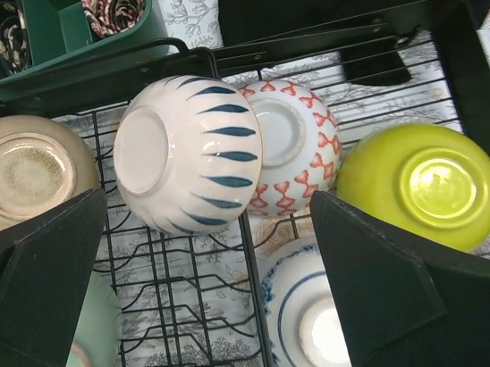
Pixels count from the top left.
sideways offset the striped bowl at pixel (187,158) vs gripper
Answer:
1.2 cm to the left
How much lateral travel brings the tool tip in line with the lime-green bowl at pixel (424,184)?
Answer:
13.7 cm to the right
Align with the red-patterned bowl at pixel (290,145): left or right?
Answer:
right
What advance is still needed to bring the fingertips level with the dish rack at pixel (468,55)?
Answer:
14.4 cm
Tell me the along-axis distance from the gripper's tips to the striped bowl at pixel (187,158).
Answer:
4.3 cm
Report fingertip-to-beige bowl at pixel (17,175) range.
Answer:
14.8 cm
